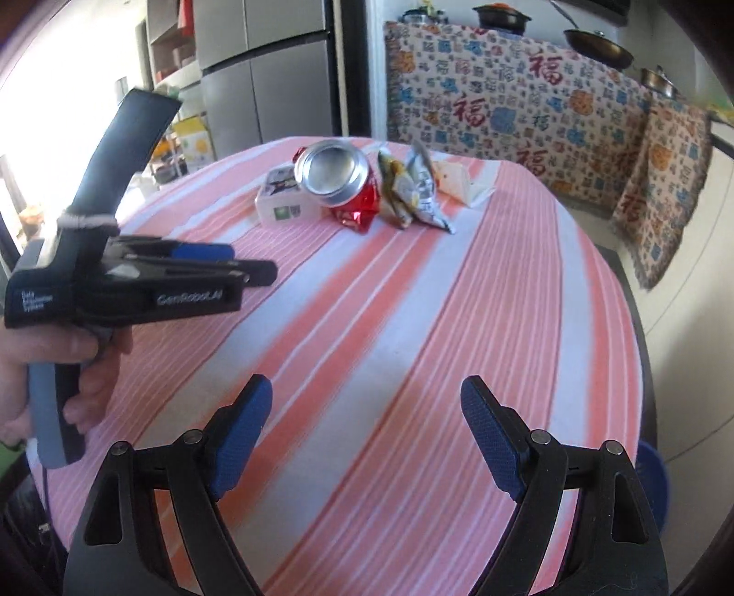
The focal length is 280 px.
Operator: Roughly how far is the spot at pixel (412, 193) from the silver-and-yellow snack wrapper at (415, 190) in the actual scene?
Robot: 0.004 m
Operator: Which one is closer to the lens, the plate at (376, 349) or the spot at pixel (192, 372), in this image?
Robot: I can't find the plate in this picture.
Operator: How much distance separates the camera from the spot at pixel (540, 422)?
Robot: 0.115 m
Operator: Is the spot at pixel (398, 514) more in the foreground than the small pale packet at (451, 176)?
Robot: yep
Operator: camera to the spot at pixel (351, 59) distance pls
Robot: 0.722 m
